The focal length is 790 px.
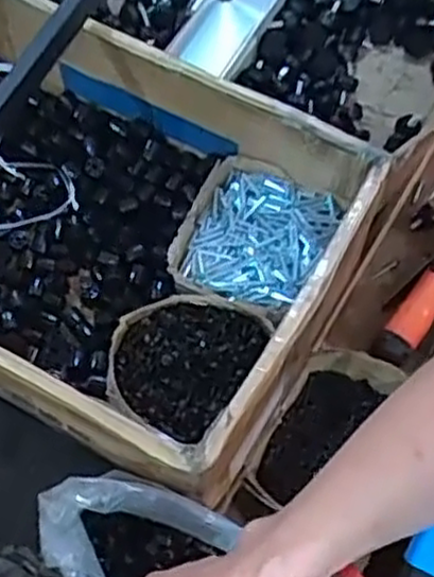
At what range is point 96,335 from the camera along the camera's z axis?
2.676ft

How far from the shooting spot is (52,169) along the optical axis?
0.894m

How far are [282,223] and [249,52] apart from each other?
9.27 inches

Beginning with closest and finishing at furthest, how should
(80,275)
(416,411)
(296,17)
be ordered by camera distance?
1. (416,411)
2. (80,275)
3. (296,17)

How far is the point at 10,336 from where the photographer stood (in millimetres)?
812

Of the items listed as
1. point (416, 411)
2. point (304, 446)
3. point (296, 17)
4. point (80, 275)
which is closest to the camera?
point (416, 411)

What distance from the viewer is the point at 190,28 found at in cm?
97.4

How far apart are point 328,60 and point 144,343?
435mm

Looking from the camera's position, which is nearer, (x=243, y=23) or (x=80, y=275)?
(x=80, y=275)

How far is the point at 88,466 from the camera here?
30.09 inches

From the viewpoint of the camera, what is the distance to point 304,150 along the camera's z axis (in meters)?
0.773

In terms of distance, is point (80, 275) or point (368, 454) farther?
point (80, 275)

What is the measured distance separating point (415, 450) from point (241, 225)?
0.415 metres

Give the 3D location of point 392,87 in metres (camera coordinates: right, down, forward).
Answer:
(0.206, -0.235, 0.971)

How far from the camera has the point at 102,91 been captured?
89.4cm

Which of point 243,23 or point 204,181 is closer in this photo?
point 204,181

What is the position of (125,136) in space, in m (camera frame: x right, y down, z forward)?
(-0.102, -0.167, 0.894)

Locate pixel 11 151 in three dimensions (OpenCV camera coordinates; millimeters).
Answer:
(-235, -155, 911)

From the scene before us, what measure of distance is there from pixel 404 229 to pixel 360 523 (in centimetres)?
54.4

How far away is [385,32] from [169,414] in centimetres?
55.8

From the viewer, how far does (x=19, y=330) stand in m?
0.821

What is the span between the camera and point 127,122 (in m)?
0.905

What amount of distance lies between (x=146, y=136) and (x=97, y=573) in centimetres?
49.2
